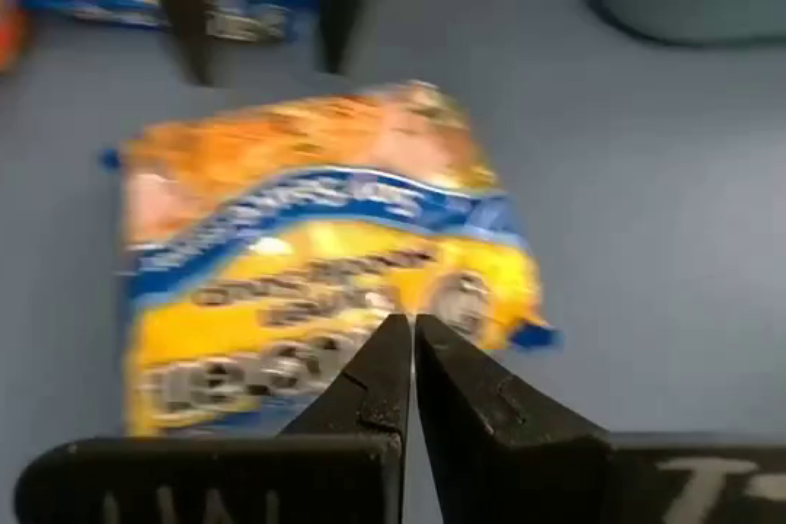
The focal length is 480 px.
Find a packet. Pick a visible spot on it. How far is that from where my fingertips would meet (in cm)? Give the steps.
Where the fingertips would meet: at (419, 340), depth: about 10.9 cm
Packet: at (316, 213), depth: about 14.0 cm
Forward = object depth - fingertip depth = 14.0 - 10.9 = 3.1 cm
Right of the fingertips: about -2.7 cm
Down from the fingertips: about -3.2 cm
Distance = sqrt(forward^2 + right^2 + down^2) = sqrt(3.1^2 + (-2.7)^2 + (-3.2)^2) = 5.2 cm
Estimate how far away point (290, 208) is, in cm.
14.0
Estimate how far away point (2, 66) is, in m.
0.195
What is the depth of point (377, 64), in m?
0.219
